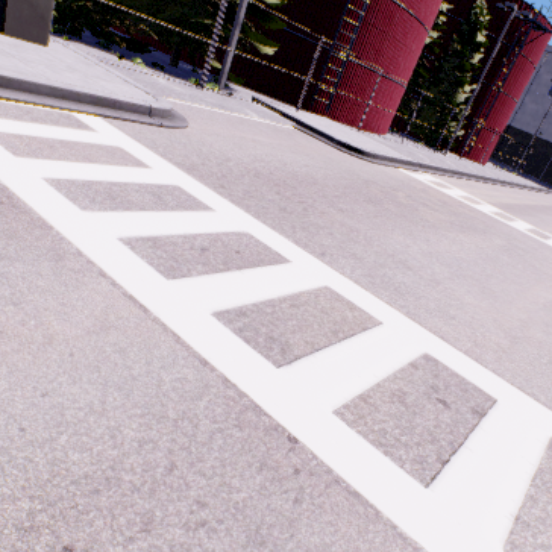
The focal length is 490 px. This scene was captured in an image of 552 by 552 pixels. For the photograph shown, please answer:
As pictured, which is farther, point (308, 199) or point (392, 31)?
point (392, 31)

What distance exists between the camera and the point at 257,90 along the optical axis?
2322 centimetres

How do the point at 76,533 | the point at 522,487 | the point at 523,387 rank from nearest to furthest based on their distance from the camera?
the point at 76,533
the point at 522,487
the point at 523,387

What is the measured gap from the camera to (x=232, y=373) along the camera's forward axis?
142 inches

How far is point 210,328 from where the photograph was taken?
407 cm

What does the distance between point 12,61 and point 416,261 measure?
309 inches

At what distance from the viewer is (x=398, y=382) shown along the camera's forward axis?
4.24 m

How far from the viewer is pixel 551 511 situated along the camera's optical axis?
10.8ft

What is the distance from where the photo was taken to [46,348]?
10.7 feet

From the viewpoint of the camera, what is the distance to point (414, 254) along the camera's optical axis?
8304 millimetres

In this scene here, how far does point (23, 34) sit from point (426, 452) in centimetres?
1224

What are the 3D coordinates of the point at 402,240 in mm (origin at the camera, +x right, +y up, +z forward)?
(2395, 659, 8851)

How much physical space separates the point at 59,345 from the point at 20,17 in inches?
421

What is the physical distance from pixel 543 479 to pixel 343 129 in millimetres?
19339

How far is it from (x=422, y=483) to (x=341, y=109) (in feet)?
78.6

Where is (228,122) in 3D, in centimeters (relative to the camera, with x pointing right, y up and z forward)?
(-120, 415, 1356)

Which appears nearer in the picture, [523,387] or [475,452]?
[475,452]

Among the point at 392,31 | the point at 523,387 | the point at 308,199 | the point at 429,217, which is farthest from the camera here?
the point at 392,31

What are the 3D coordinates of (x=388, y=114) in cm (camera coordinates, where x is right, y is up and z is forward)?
(675, 944, 2821)

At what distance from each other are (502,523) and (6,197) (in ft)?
16.7

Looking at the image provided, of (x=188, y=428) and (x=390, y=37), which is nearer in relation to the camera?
(x=188, y=428)

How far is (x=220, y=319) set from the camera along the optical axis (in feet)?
13.9

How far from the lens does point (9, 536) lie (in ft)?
7.02
